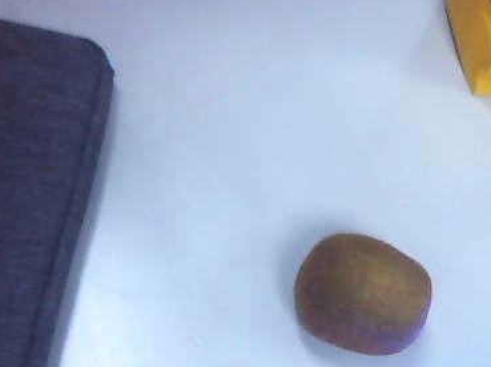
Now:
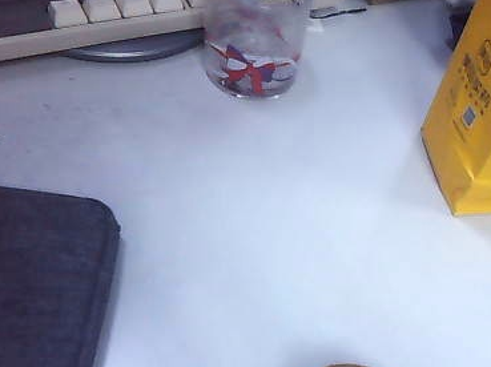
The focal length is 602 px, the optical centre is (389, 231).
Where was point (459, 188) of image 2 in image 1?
[483, 62]
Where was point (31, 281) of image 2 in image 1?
[17, 119]
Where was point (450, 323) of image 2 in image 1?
[461, 205]
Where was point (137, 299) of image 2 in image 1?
[133, 152]
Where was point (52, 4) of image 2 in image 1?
out of view
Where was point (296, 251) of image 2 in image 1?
[303, 117]
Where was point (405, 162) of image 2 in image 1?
[425, 32]
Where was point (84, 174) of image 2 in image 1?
[74, 12]
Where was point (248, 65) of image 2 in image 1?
out of view
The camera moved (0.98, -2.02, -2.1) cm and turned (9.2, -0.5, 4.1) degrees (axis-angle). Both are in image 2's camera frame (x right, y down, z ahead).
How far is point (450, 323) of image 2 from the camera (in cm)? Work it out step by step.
Match in image 1: (461, 205)
Lens distortion: small
With the camera's turn undone = (461, 205) rotated by (-9.2, 0.5, -4.1) degrees = (468, 297)
Parallax in y = 297 − 323 = -26 px
Pixels from centre = 297 − 231 = 66 px
Depth = (focal length × move down − pixels from centre × move ahead) ÷ parallax = (602 × (-2.02) − 66 × (-2.1)) ÷ (-26) = (-1216.04 − (-138.6)) ÷ (-26) = -1077.44 ÷ (-26) = 41.4 cm
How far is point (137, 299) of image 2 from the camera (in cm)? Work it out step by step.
Match in image 1: (133, 152)
Lens distortion: small
With the camera's turn undone = (133, 152) rotated by (-9.2, 0.5, -4.1) degrees = (139, 267)
Parallax in y = 267 − 299 = -32 px
Pixels from centre = 267 − 231 = 36 px
Depth = (focal length × move down − pixels from centre × move ahead) ÷ parallax = (602 × (-2.02) − 36 × (-2.1)) ÷ (-32) = (-1216.04 − (-75.6)) ÷ (-32) = -1140.44 ÷ (-32) = 35.6 cm
